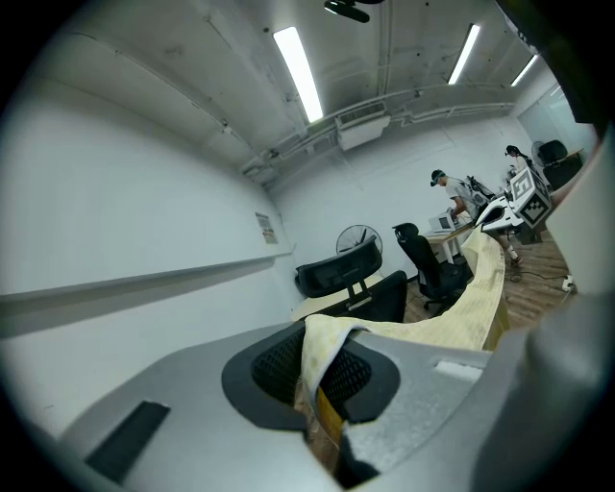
Query: Tell me the distance between the camera and point (374, 279).
[a] 0.15 m
[b] 0.32 m
[c] 0.65 m
[d] 1.35 m
Result: [d]
Query: Are the camera and point (304, 158) separated by more than 7 m?
[a] No
[b] Yes
Result: [a]
Query: Is point (432, 278) farther from the camera than point (249, 227)?
[a] Yes
[b] No
Result: [b]
Query: Checking: how far is point (374, 279) from point (249, 227)?
[a] 1.67 m
[b] 2.65 m
Result: [a]
